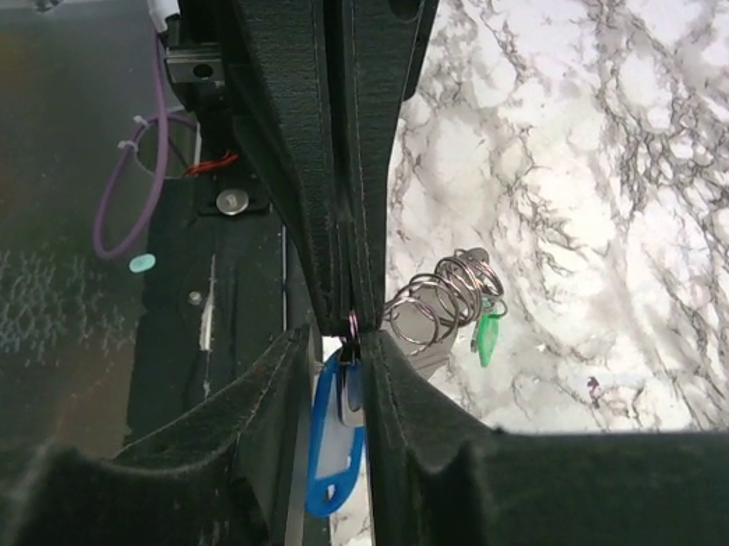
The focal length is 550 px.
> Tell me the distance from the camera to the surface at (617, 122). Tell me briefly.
Close to 0.553 m.
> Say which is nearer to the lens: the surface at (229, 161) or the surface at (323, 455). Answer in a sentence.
The closer one is the surface at (323, 455).
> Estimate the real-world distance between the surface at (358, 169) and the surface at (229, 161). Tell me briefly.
Looks like 0.437 m.
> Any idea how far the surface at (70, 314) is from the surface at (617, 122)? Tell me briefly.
About 0.552 m, straight-line.
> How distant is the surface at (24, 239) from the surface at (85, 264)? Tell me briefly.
Around 0.074 m.
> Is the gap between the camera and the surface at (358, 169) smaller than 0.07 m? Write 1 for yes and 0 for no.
0
